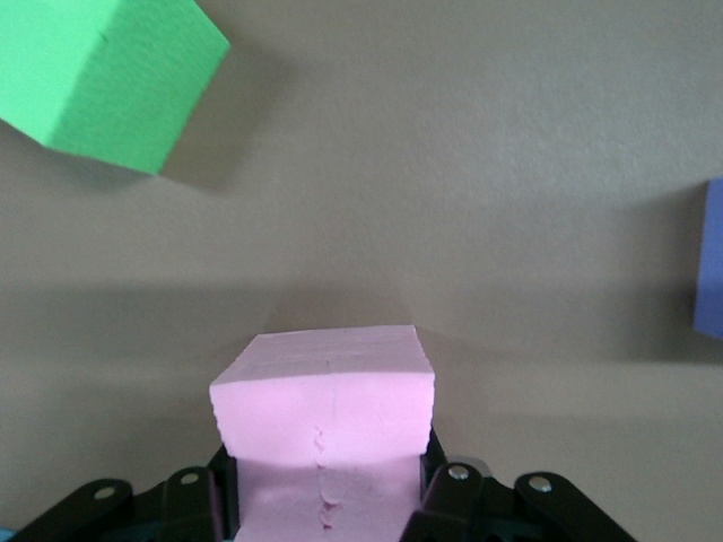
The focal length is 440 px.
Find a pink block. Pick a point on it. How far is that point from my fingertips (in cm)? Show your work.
Where the fingertips would meet: at (335, 432), depth: about 16.4 cm
Pink block: at (323, 420), depth: about 12.3 cm
Forward = object depth - fingertip depth = 12.3 - 16.4 = -4.1 cm
Right of the fingertips: about -0.1 cm
Down from the fingertips: about -1.8 cm
Total distance = sqrt(forward^2 + right^2 + down^2) = sqrt((-4.1)^2 + (-0.1)^2 + (-1.8)^2) = 4.5 cm
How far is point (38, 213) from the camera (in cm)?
18.0
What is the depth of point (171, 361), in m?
0.183
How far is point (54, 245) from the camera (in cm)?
18.1
